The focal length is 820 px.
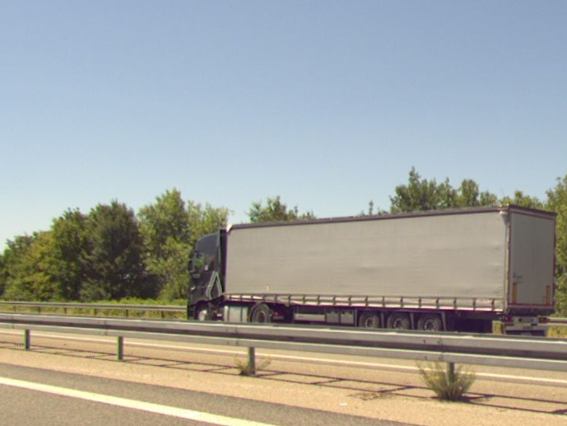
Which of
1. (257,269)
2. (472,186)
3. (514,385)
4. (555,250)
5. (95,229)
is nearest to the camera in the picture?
(514,385)

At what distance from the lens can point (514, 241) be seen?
22.7 m

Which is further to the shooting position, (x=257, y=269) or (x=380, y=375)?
(x=257, y=269)

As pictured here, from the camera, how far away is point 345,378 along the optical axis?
458 inches

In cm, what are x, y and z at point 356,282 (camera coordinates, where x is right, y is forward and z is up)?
(247, 2731, -224)

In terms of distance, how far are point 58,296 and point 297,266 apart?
43500 mm

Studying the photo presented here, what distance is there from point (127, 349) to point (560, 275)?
1120 centimetres

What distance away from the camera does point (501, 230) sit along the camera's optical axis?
23013mm

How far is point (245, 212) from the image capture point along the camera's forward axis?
53.8m

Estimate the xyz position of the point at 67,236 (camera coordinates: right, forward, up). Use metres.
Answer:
(-16.32, 66.96, -1.94)

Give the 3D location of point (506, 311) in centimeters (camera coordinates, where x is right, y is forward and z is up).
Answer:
(643, 2293, -277)

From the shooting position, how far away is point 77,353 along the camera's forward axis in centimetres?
1725

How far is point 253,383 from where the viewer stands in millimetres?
11401

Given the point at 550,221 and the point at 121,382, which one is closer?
the point at 121,382

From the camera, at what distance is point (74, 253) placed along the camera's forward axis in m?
67.1

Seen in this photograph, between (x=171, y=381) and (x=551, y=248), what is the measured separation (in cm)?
1340

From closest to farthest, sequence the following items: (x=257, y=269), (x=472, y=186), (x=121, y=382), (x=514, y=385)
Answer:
(x=514, y=385), (x=121, y=382), (x=257, y=269), (x=472, y=186)

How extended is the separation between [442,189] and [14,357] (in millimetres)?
27086

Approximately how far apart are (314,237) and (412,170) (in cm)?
1241

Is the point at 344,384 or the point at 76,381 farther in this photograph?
the point at 76,381

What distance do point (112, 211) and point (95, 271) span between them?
461 cm

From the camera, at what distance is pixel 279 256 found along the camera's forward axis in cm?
3068

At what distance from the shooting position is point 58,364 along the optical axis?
587 inches
